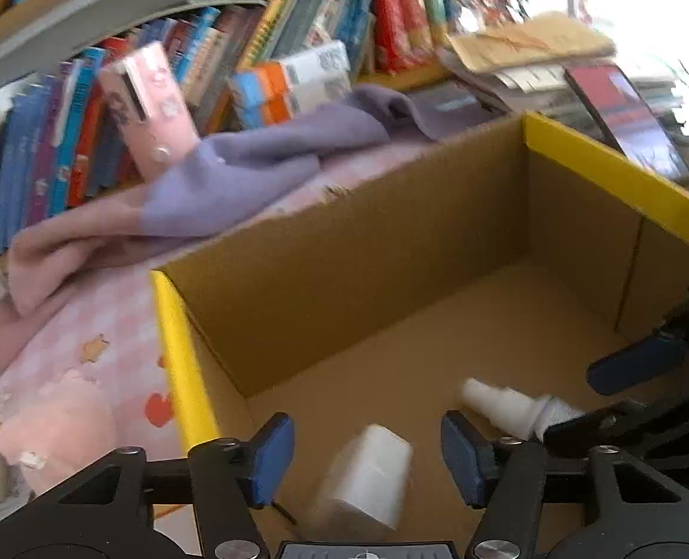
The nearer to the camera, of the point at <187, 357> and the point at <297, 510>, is the point at <187, 357>.
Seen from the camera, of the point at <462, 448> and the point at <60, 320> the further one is the point at <60, 320>.
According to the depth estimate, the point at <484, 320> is 28.7 centimeters from the camera.
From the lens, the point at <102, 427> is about 25.3 centimeters away.
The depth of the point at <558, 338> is 26.0 centimeters.
